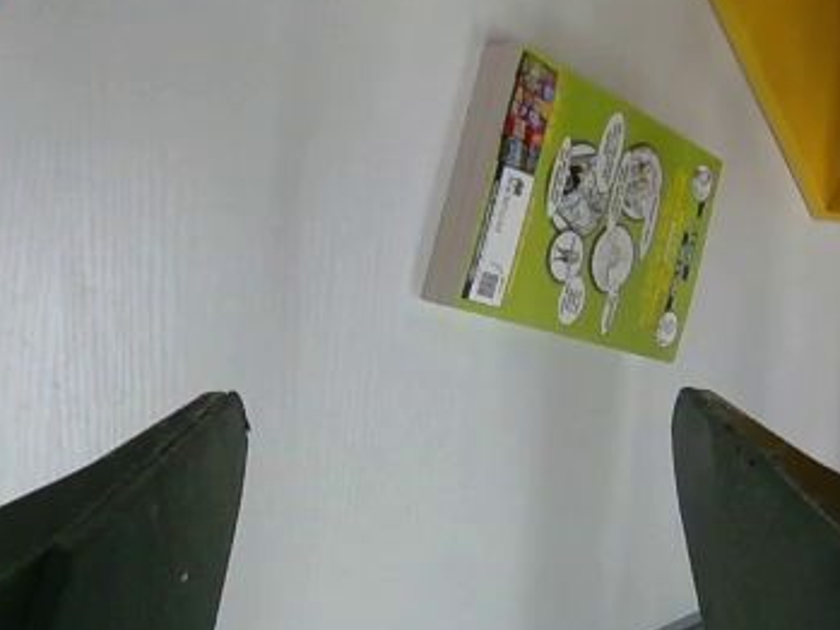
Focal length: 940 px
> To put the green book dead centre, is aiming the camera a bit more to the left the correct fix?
no
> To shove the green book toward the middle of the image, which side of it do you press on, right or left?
right
